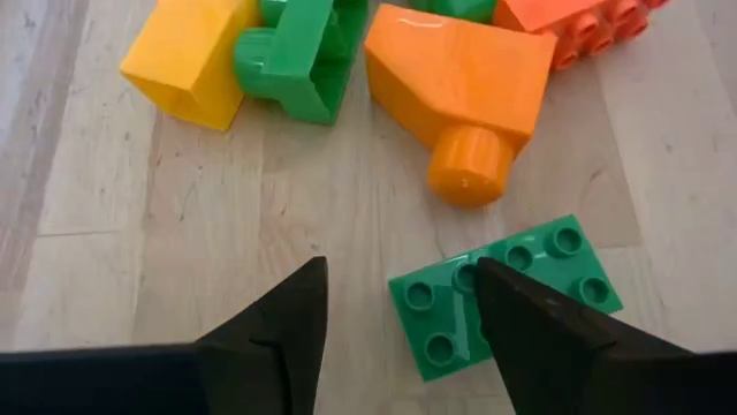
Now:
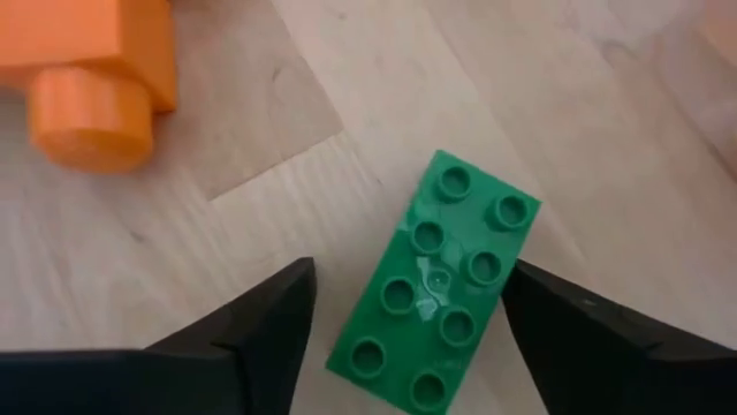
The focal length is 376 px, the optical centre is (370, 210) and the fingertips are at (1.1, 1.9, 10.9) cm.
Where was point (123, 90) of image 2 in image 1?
[505, 153]
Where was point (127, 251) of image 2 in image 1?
[431, 259]
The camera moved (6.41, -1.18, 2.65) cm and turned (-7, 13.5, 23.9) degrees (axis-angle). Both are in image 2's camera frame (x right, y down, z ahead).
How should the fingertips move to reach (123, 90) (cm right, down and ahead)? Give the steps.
Same point in image 1: (505, 153)
Lens distortion: small
With the camera's turn undone = (505, 153) rotated by (7, -13.5, -23.9) degrees = (373, 78)
Disparity in x = 373 - 123 = 250 px
Pixels from centre = 373 - 370 = 3 px
Depth = (focal length * move right - pixels from centre * move ahead) / disparity = (376 * 6.41 - 3 * 2.65) / 250 = (2410.16 - 7.95) / 250 = 2402.21 / 250 = 9.6 cm
Right of the camera = (x - centre x) * depth / focal length = (123 - 370) * 9.6 / 376 = -6.3 cm
Down from the camera = (y - centre y) * depth / focal length = (90 - 210) * 9.6 / 376 = -3.1 cm
Offset = (right, down, depth) - fingertips = (-6.3, -3.1, 9.6) - (1.1, 1.9, 10.9) = (-7.4, -5.0, -1.3) cm
Would closing now pinch that exact spot? no
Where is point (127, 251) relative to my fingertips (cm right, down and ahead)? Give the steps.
Same point in image 1: (431, 259)
Lens distortion: small
With the camera's turn undone = (431, 259) rotated by (7, -13.5, -23.9) degrees = (349, 203)
Disparity in x = 349 - 127 = 222 px
Pixels from centre = 349 - 370 = -21 px
Depth = (focal length * move right - pixels from centre * move ahead) / disparity = (376 * 6.41 - (-21) * 2.65) / 222 = (2410.16 - (-55.65)) / 222 = 2465.81 / 222 = 11.1 cm
Right of the camera = (x - centre x) * depth / focal length = (127 - 370) * 11.1 / 376 = -7.2 cm
Down from the camera = (y - centre y) * depth / focal length = (251 - 210) * 11.1 / 376 = 1.2 cm
Offset = (right, down, depth) - fingertips = (-7.2, 1.2, 11.1) - (1.1, 1.9, 10.9) = (-8.3, -0.7, 0.2) cm
Would closing now pinch that exact spot? no
